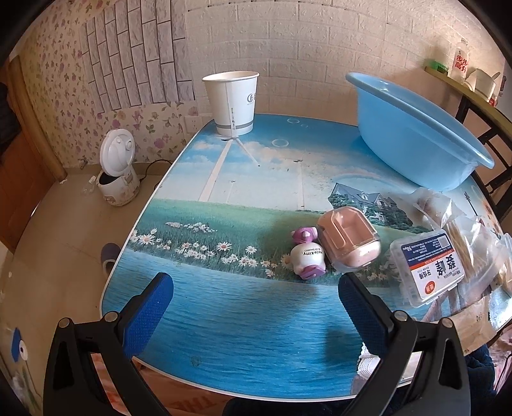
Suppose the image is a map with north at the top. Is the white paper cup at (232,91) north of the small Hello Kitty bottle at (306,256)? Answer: yes
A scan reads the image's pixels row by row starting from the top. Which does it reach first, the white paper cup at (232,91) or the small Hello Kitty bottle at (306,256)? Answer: the white paper cup
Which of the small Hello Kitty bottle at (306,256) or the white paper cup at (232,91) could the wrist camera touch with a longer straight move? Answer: the white paper cup
